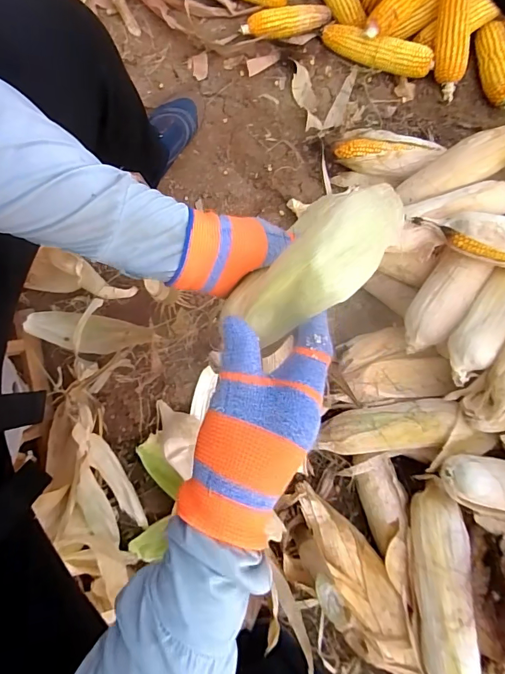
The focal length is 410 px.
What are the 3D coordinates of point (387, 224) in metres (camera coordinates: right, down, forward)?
(0.092, -0.081, 0.284)

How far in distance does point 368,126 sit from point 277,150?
17.1 cm

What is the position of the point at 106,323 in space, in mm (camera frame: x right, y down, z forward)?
(-229, -27, 621)

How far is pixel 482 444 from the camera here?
0.638 meters

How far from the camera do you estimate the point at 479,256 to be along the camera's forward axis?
58.3 cm

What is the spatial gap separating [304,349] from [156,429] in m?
0.409

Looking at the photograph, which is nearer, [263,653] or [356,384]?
[263,653]

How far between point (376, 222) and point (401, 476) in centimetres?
47.3

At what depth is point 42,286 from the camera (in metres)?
0.642

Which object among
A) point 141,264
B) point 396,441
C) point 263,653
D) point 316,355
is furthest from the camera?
point 396,441

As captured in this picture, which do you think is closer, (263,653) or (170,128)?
(263,653)

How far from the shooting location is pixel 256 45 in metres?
0.704

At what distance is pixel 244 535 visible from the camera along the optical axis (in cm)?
25.0

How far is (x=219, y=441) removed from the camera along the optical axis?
255 millimetres

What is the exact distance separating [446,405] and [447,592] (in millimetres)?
214

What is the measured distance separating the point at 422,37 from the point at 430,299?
0.526 metres

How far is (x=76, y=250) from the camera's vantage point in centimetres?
28.9

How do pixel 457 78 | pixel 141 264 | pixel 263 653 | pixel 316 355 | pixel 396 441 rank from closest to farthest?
pixel 316 355, pixel 141 264, pixel 263 653, pixel 396 441, pixel 457 78

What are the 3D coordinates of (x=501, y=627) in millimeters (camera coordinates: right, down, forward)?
(268, 305, 560)

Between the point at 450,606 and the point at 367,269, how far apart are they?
1.615 ft

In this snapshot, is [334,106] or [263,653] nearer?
[263,653]

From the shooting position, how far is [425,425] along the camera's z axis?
2.011 feet

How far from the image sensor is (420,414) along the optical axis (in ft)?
2.042
